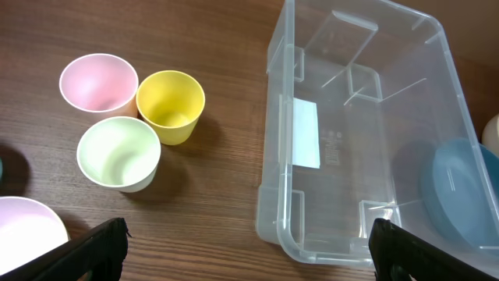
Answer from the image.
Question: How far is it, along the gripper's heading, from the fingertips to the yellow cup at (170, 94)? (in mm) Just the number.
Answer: 260

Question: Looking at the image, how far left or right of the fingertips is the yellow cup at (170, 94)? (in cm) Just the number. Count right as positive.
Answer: -11

